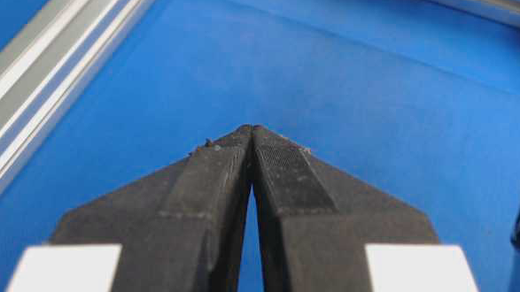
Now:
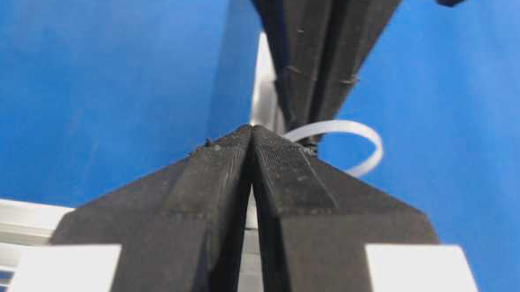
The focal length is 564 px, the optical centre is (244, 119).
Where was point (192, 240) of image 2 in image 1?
on the gripper
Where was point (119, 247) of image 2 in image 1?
on the gripper
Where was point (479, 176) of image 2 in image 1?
out of view
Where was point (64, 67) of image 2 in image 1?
hidden
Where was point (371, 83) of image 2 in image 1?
out of view
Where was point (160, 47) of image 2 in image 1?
hidden
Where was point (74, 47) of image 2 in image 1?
hidden
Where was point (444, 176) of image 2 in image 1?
out of view
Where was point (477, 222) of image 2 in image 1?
out of view
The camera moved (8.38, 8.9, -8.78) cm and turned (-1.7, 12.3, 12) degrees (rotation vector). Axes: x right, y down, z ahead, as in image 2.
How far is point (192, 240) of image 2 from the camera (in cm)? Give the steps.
In image 1: it moves with the camera, so can't triangulate
Estimated depth ≈ 7.1 cm
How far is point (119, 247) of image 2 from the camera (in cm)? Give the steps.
In image 1: it moves with the camera, so can't triangulate
Estimated depth ≈ 7.0 cm
